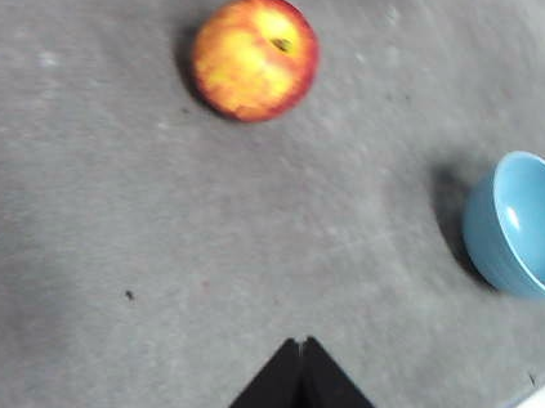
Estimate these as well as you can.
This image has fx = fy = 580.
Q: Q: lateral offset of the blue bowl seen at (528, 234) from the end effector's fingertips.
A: Right by 194 mm.
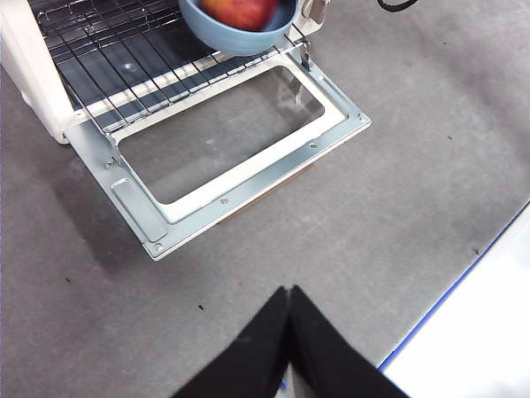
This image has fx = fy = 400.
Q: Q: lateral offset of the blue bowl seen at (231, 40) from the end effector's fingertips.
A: Left by 58 mm.
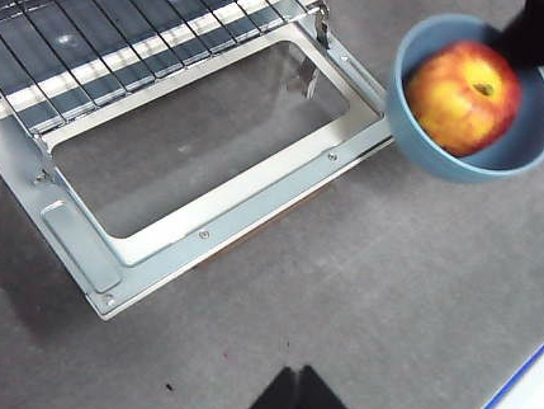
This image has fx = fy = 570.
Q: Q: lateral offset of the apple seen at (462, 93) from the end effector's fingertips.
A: Right by 115 mm.
